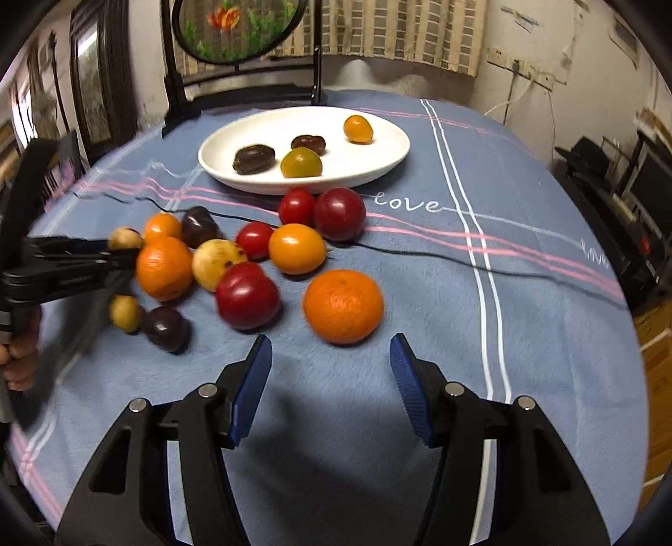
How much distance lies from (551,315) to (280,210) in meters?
0.235

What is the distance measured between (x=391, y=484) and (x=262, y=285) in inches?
5.03

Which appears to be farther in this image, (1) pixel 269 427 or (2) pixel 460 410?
(1) pixel 269 427

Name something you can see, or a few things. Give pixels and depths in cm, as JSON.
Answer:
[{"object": "fruit", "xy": [125, 238], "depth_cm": 17.8}, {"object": "orange", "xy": [343, 305], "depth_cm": 13.1}]

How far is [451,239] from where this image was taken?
0.645 ft

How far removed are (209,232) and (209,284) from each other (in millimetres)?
40

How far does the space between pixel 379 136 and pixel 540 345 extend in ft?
1.006

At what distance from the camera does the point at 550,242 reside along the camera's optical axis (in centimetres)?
19.1

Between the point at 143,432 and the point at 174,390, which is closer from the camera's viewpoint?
the point at 143,432

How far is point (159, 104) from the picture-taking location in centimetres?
101.7

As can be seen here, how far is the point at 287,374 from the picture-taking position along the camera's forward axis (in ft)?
0.444

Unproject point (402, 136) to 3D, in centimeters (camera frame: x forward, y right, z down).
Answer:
(28.1, 8.7, -17.1)

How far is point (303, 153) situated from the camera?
217mm

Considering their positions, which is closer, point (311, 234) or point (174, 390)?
point (174, 390)

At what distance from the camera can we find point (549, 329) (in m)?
0.139

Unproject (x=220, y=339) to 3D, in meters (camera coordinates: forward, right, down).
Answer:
(0.147, -0.070, 0.041)

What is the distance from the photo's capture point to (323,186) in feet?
0.689

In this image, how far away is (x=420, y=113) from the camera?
15.81 inches
